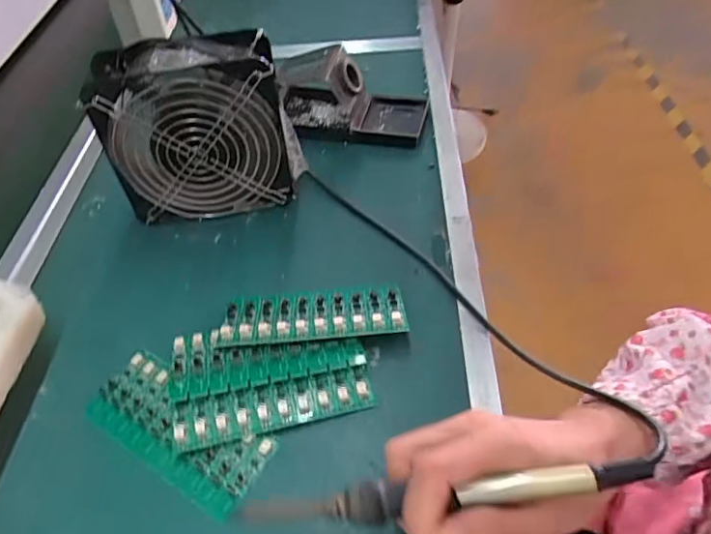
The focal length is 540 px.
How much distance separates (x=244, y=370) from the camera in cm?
37.4

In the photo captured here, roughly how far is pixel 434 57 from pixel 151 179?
38.8 cm

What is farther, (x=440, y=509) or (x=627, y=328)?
(x=627, y=328)

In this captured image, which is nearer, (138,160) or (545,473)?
(545,473)

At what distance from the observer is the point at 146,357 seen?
15.91 inches

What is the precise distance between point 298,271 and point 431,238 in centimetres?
12.0

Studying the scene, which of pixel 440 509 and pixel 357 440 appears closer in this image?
pixel 440 509

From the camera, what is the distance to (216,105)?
414 millimetres

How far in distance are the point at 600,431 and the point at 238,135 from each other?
33.2 cm

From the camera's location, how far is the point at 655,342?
375 millimetres

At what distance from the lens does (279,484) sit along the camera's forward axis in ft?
1.130

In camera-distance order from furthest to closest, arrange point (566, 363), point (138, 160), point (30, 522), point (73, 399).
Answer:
point (566, 363) > point (138, 160) > point (73, 399) > point (30, 522)

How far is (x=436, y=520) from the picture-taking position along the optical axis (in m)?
0.252

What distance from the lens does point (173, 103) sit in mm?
408

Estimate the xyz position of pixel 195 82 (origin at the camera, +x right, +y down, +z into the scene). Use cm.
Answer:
(-12.1, -13.9, 39.6)

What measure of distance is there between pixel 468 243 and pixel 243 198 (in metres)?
0.203

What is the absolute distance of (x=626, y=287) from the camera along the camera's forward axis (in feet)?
6.719

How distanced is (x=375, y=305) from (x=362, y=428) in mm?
94

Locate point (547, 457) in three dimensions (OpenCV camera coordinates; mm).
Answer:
(93, 93, 273)

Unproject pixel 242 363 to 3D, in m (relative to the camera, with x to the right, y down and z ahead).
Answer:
(-0.080, 0.068, 0.376)

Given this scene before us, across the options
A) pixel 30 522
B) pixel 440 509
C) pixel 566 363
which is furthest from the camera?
pixel 566 363

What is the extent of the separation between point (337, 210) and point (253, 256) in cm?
8.8

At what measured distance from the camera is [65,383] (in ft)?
1.308
